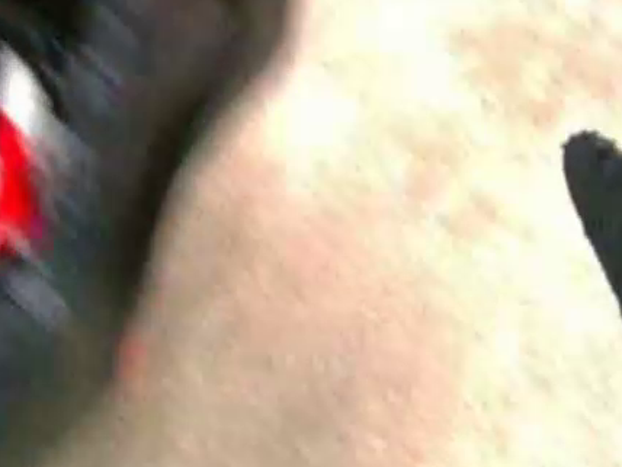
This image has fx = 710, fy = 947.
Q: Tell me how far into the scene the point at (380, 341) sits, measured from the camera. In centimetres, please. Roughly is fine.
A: roughly 46 centimetres
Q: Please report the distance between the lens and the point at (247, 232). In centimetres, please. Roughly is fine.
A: roughly 52 centimetres
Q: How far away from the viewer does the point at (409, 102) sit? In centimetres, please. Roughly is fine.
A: roughly 59 centimetres
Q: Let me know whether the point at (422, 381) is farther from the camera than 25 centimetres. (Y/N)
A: Y
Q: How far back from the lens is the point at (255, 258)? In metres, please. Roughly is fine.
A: roughly 0.50 metres
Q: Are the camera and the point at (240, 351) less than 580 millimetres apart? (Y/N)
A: Y
